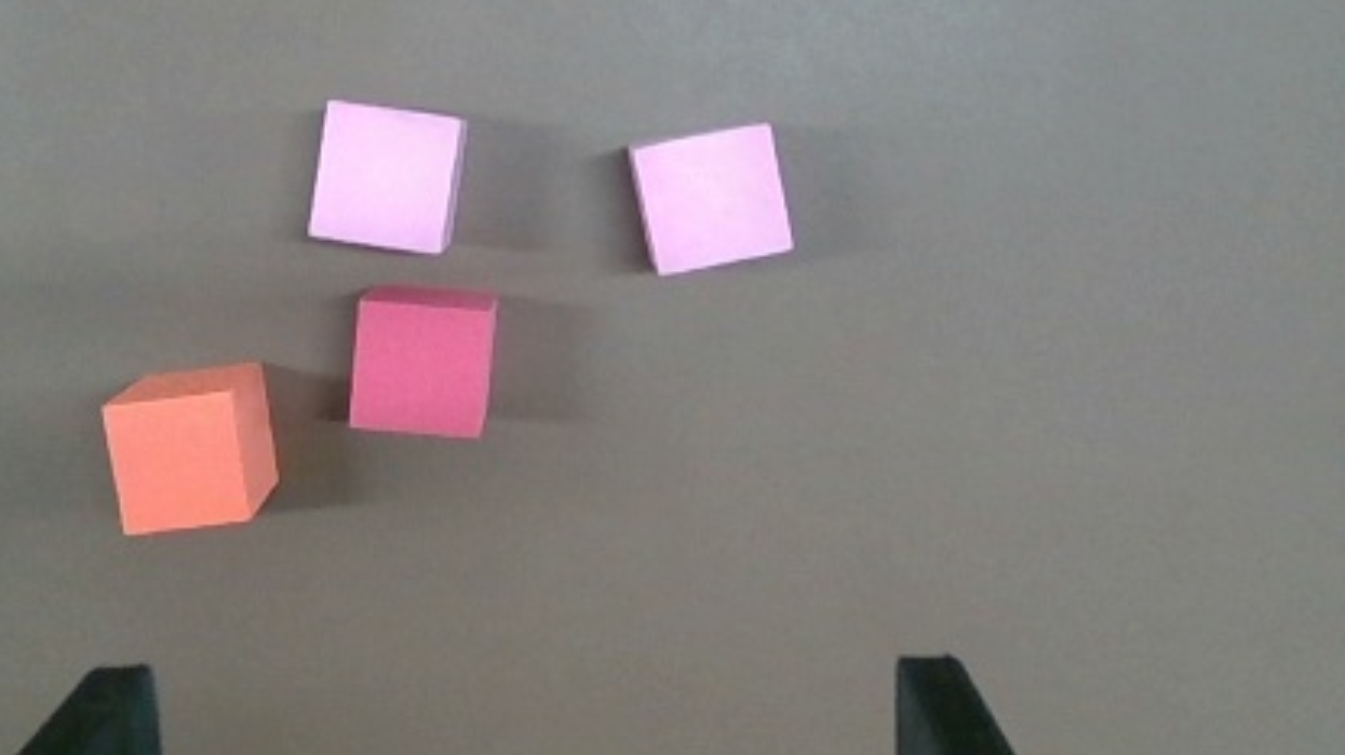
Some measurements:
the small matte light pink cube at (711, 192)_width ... 0.064 m
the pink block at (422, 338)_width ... 0.063 m
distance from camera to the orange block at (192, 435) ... 0.566 m
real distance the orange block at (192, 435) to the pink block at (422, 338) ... 0.113 m
